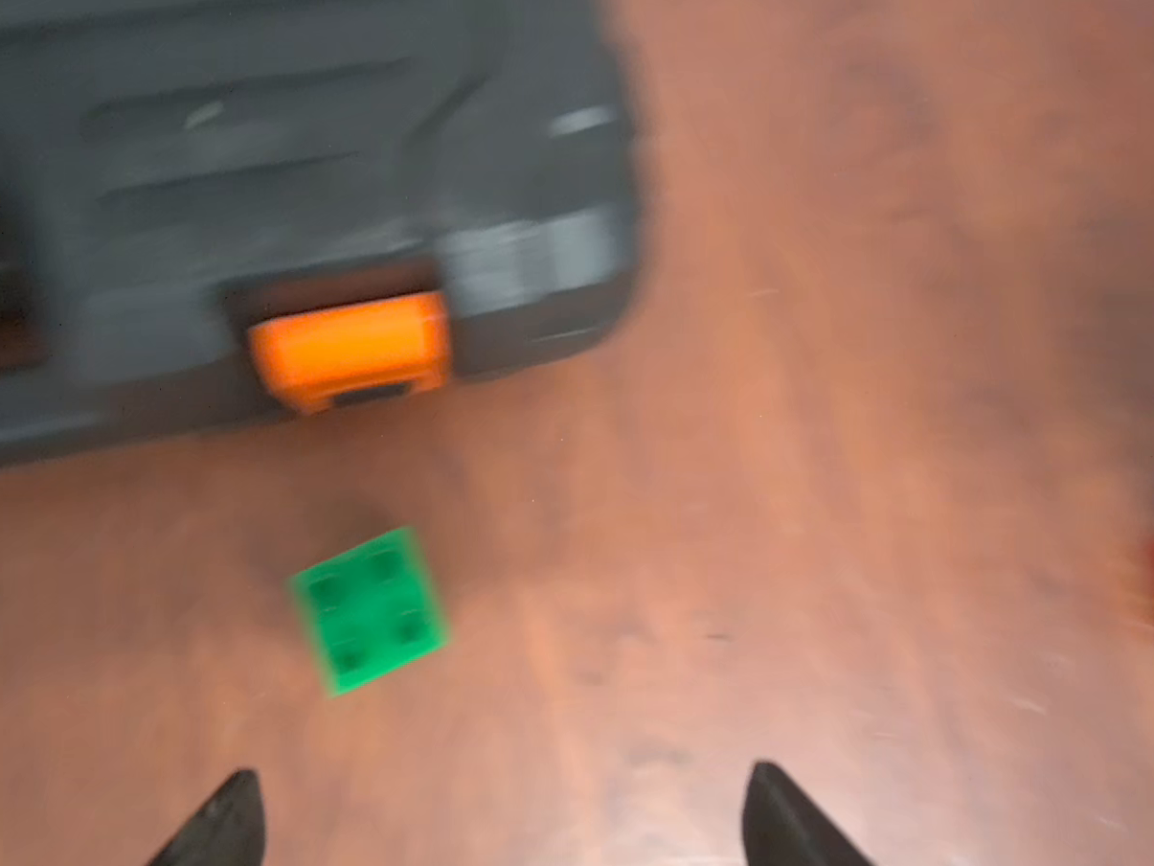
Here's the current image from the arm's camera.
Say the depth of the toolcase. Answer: 12.6cm
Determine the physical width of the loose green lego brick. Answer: 3.4cm
